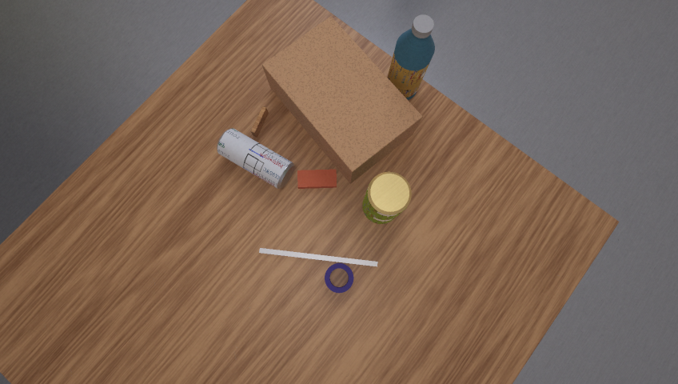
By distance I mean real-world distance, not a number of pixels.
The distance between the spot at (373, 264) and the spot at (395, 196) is 155 millimetres.
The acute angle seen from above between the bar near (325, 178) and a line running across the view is 2°.
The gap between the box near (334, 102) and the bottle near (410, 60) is 17 millimetres.
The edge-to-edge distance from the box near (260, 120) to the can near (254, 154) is 12 millimetres.
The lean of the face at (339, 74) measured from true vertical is 90°.
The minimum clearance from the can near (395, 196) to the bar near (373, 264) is 66 millimetres.
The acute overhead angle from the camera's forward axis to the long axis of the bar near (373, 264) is 85°.
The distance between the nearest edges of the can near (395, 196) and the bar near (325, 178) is 53 millimetres.
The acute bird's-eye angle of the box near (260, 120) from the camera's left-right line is 69°.
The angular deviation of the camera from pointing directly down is 12°.
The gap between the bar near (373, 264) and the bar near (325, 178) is 114 millimetres.
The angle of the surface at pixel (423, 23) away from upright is 90°.
